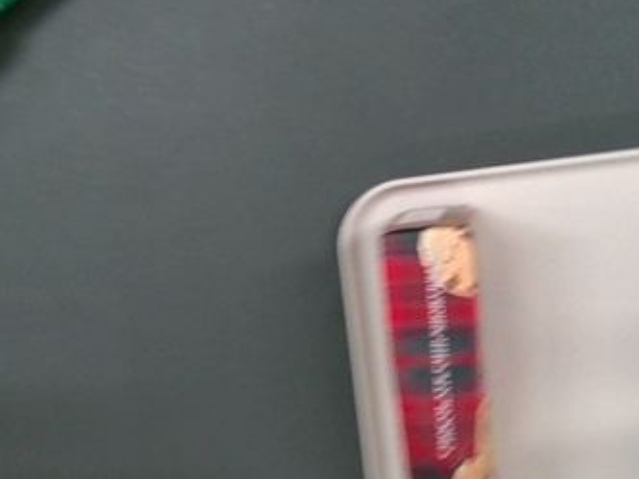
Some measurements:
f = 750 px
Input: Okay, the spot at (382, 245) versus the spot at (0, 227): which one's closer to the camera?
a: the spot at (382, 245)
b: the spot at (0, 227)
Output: a
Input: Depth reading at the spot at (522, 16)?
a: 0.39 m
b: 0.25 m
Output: a
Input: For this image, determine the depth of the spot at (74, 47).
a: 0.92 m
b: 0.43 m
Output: b
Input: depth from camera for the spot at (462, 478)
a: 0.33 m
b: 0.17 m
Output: a
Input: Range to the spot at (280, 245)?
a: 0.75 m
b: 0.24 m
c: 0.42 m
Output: c
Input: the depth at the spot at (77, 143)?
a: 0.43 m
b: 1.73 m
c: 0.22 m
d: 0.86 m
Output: a
